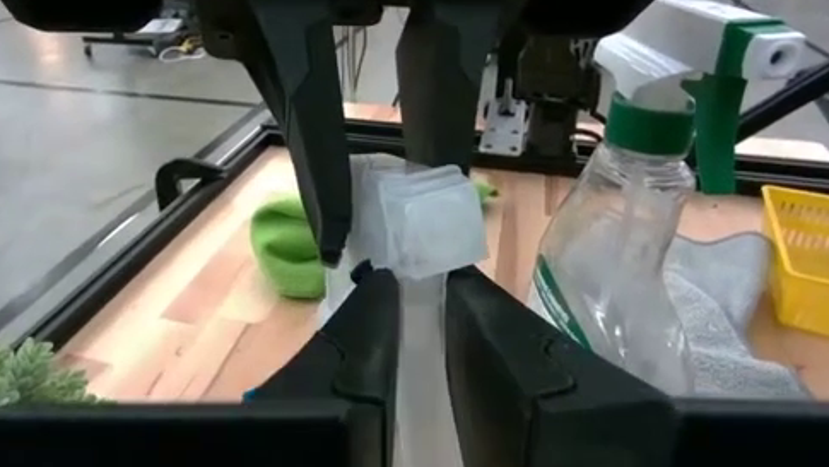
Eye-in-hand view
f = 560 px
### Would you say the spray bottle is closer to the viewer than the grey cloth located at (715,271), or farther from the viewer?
closer

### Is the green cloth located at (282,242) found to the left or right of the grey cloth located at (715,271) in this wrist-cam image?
left

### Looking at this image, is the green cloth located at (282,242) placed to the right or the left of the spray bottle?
left

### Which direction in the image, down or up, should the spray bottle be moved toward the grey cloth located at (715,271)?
down

